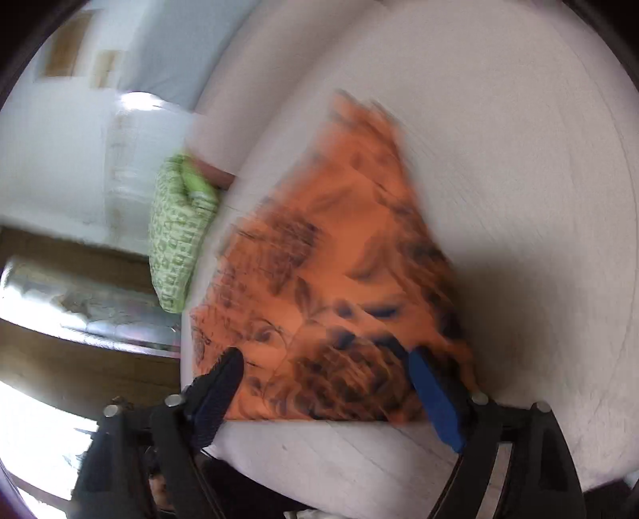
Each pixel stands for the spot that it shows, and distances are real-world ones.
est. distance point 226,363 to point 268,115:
23.0 inches.
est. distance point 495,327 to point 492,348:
0.3 inches.
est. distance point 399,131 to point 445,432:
6.5 inches.
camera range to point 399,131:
5.3 inches.
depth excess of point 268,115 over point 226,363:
15.4 inches.
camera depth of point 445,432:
2.4 inches.
